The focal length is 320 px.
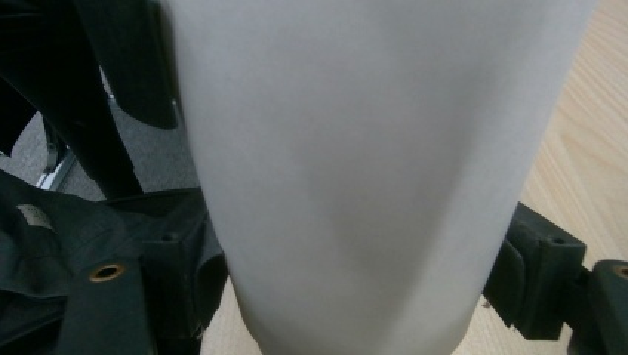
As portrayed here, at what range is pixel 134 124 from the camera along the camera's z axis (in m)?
1.226

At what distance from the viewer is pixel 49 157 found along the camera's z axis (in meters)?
1.014

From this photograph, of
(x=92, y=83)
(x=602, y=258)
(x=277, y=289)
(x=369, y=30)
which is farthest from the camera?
(x=92, y=83)

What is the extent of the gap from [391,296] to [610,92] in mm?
306

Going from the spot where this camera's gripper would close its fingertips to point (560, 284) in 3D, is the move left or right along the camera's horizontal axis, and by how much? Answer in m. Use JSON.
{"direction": "right", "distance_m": 0.043}

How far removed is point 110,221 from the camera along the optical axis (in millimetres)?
327

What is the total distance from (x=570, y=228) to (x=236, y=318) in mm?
197

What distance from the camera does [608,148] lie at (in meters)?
0.219

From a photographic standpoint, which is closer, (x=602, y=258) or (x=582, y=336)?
(x=582, y=336)

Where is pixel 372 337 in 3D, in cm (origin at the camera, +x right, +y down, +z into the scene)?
(1.2, 3.3, 6.5)

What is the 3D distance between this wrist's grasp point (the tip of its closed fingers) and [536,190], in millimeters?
162

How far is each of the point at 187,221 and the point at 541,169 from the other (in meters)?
0.229

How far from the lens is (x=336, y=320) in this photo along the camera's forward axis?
0.064 meters

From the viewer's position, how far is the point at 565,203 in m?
0.196

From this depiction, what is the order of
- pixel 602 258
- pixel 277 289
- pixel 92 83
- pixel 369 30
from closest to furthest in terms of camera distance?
pixel 369 30
pixel 277 289
pixel 602 258
pixel 92 83

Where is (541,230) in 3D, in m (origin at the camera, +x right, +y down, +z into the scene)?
(0.051, 0.011, 0.071)

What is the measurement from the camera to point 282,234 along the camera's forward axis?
0.188 ft

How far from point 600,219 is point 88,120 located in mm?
483

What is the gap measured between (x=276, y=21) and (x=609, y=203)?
243 millimetres

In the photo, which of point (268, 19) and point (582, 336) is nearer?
point (268, 19)

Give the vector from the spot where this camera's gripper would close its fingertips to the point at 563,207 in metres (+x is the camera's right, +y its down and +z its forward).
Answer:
(0.144, 0.010, 0.082)

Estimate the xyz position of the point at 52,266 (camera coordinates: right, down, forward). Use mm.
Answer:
(-214, 73, 262)

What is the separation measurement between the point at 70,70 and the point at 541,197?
0.434m

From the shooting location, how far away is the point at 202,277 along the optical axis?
70 millimetres

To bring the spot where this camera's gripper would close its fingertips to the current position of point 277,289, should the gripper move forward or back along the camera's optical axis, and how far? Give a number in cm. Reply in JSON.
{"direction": "back", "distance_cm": 4.8}

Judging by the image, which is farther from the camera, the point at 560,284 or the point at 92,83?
the point at 92,83

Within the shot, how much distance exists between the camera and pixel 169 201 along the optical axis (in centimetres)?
42.6
